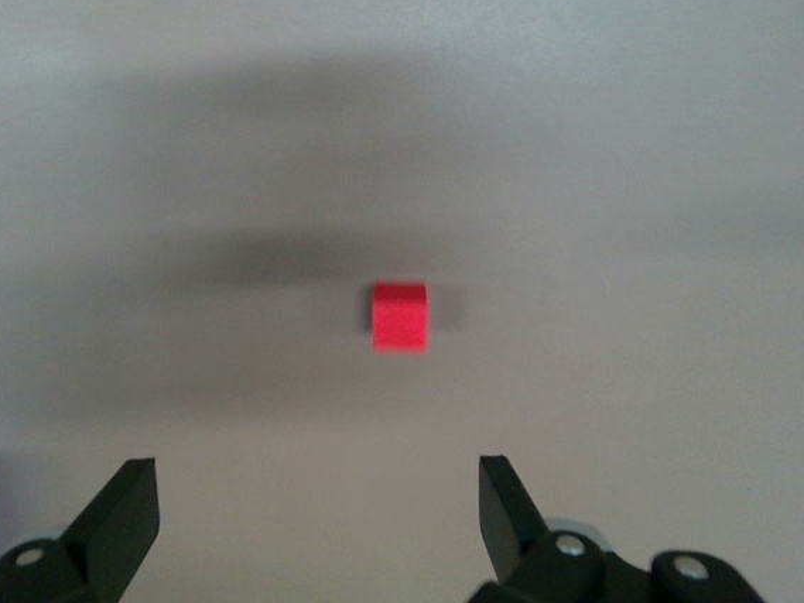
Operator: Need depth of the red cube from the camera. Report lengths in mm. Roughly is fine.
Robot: roughly 360 mm
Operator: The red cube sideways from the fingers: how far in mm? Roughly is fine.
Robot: 42 mm right
